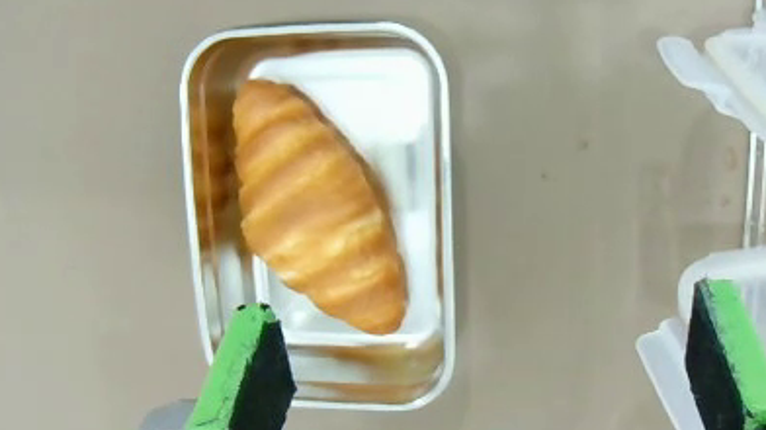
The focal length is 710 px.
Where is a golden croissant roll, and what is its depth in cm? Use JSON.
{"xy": [315, 219], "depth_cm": 33.0}
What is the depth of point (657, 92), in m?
0.355
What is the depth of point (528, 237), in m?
0.370
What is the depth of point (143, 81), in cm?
37.2
